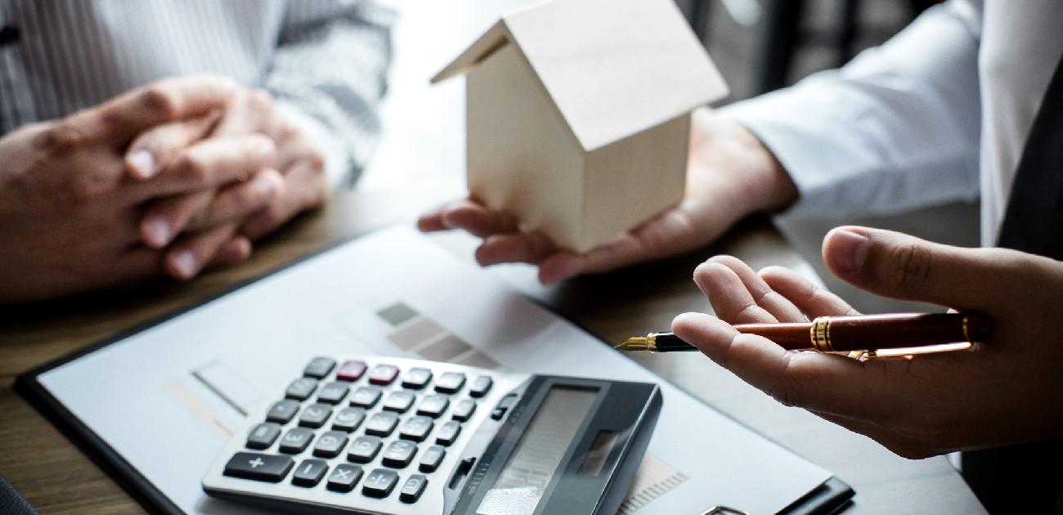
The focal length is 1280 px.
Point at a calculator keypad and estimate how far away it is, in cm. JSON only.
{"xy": [361, 429], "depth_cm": 50.9}
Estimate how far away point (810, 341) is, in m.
0.443
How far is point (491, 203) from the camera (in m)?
0.647
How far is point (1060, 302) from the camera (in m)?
0.418
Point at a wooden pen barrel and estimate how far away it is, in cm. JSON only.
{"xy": [875, 330], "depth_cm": 42.8}
